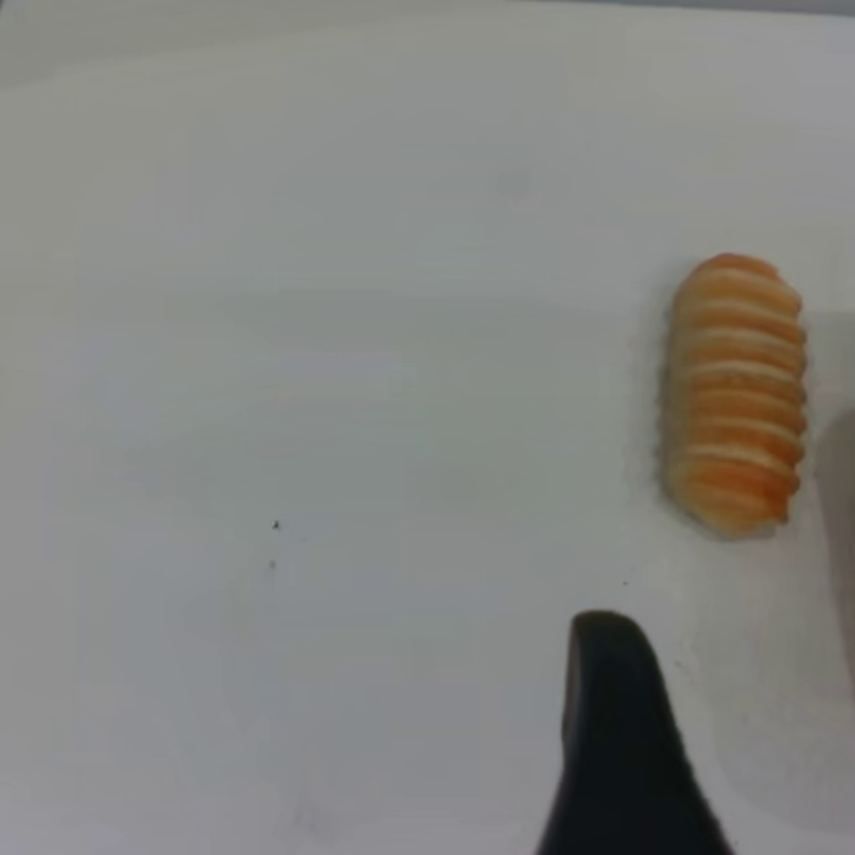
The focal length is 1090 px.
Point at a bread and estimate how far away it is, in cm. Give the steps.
Pixel: (736, 394)
Endpoints: (733, 255), (733, 537)
Span in the image = 537 - 255 = 282 px
Real span: about 14.4 cm
Distance = focal length * real span / span in the image = 1090 * 14.4 / 282 = 55.7 cm
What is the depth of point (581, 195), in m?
0.605
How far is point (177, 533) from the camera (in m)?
0.511
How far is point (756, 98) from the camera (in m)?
0.638
